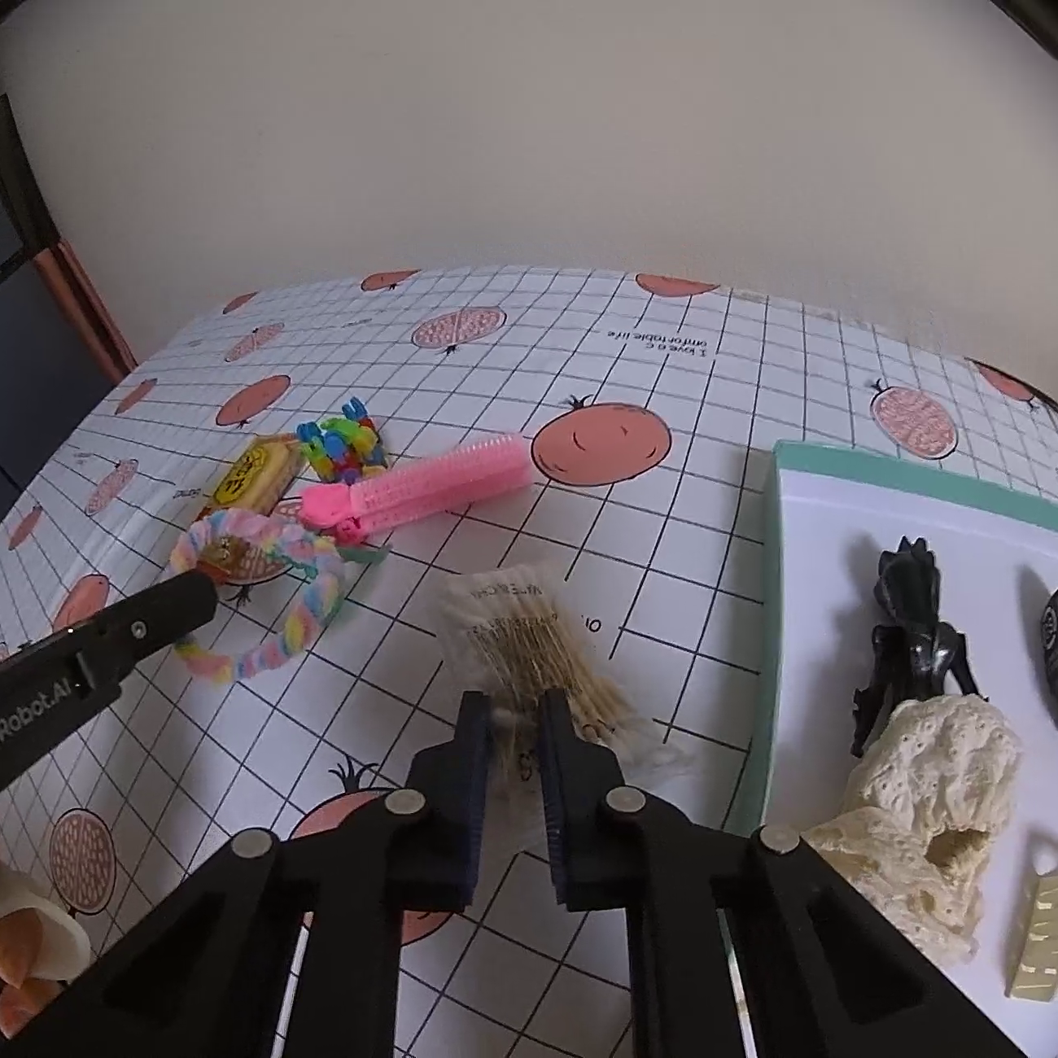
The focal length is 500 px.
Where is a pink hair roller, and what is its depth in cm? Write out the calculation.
Position in the image: (455, 479)
Edge pixels: (410, 464), (424, 518)
Size in the image = sqrt((424 - 410)^2 + (518 - 464)^2) = 56 px
Real size: about 2.5 cm
Depth = focal length * real size / size in the image = 500 * 2.5 / 56 = 22.3 cm
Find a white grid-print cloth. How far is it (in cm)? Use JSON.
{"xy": [188, 762], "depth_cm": 18.4}
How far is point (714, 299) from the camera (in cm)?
31.4
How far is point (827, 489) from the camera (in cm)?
18.8
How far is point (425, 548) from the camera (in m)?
0.226
